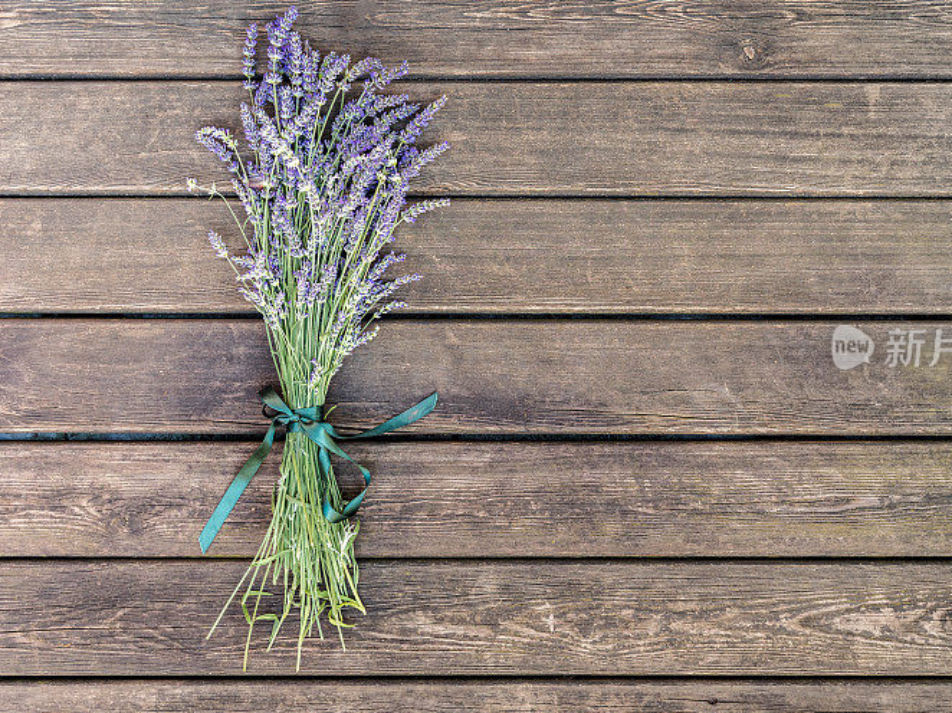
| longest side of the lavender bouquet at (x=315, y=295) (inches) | 18 |
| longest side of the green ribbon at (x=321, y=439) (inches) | 8 |
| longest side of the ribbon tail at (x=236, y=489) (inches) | 4 |
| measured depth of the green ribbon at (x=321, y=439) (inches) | 24 |
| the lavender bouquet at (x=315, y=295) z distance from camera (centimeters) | 60 |
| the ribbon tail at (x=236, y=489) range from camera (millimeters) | 617 |
